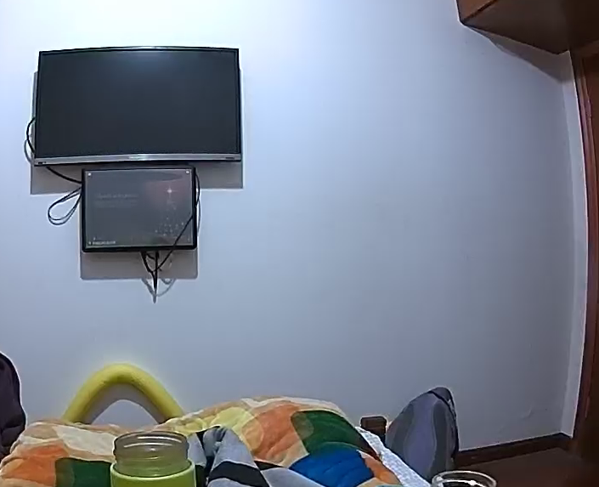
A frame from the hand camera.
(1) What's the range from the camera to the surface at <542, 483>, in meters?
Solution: 1.995 m.
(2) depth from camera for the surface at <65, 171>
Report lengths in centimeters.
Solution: 174.4 cm.
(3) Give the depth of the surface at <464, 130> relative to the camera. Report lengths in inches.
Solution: 88.4 in.
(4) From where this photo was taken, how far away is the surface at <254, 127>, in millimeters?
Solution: 1956 mm.
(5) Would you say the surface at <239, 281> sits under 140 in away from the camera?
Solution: Yes.
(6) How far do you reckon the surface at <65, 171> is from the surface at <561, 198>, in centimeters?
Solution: 226.3 cm.
